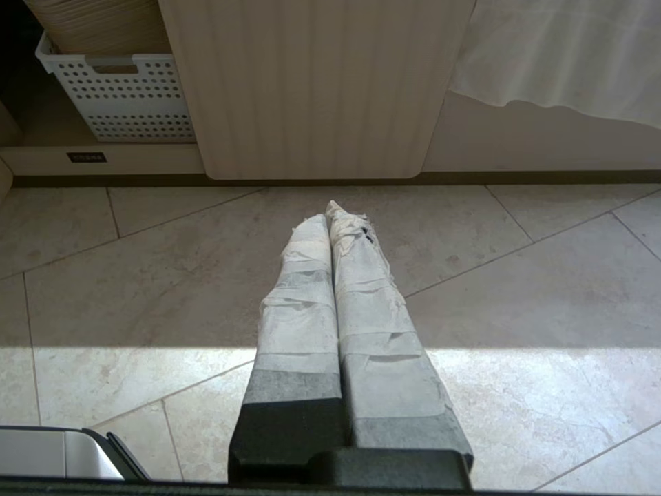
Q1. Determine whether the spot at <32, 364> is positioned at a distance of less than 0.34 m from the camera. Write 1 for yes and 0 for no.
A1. 0

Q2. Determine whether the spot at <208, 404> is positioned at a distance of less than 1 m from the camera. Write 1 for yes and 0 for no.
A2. 1

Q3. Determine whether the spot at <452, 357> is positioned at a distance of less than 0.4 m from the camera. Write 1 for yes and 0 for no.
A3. 0

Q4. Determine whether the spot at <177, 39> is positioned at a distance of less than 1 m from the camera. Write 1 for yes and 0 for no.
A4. 1

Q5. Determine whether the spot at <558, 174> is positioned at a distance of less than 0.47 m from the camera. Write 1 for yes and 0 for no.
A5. 0

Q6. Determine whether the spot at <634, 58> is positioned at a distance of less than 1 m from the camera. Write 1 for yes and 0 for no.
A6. 1

